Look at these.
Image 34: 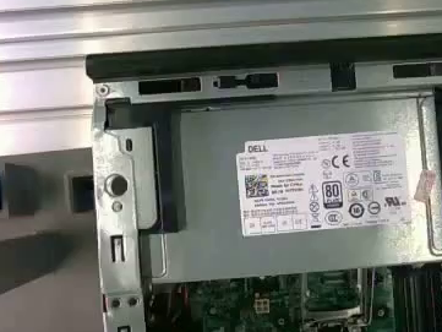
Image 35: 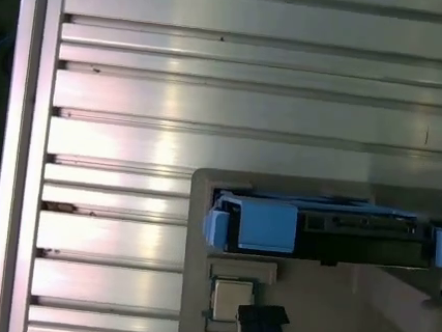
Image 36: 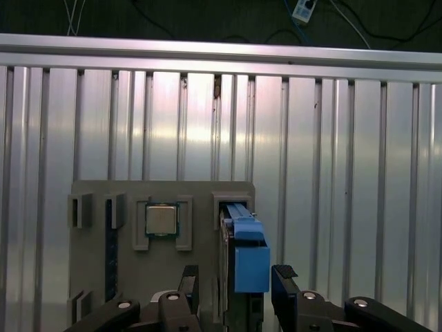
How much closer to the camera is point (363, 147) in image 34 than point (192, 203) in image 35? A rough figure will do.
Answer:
0.12 m.
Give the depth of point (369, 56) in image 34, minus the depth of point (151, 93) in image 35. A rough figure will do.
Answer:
-0.14 m.
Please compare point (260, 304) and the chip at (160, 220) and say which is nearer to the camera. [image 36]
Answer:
Point (260, 304).
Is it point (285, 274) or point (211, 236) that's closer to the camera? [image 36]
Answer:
Point (285, 274).
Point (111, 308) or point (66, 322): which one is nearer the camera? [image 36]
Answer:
Point (111, 308).
